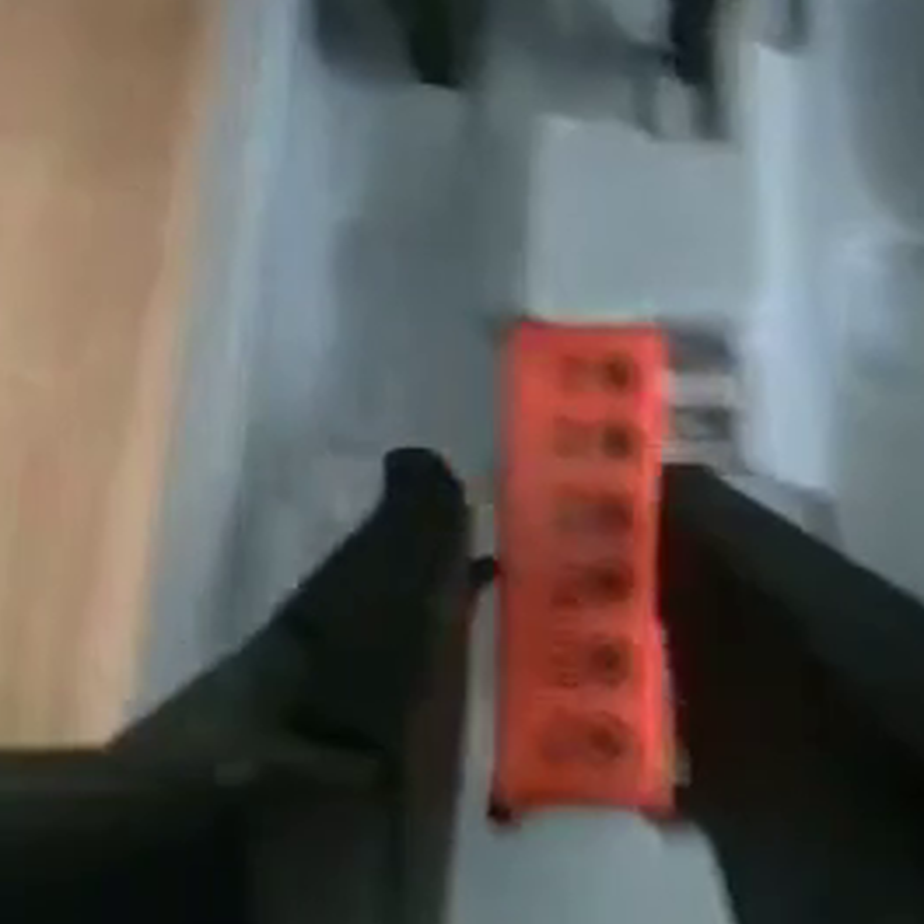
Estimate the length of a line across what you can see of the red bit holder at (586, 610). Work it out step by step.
Real span ≈ 4.5 cm
Opposite edges: (582, 323), (582, 806)
Span in the image = 806 − 323 = 483 px
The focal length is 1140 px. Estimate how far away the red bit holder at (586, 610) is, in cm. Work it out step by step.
Distance from the camera = focal length × real span ÷ span in the image = 1140 × 4.5 ÷ 483 = 10.6 cm
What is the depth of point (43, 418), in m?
0.139
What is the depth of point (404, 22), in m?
0.139
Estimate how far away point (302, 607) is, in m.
0.074
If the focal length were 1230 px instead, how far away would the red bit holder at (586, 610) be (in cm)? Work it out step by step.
Distance from the camera = focal length × real span ÷ span in the image = 1230 × 4.5 ÷ 483 = 11.5 cm
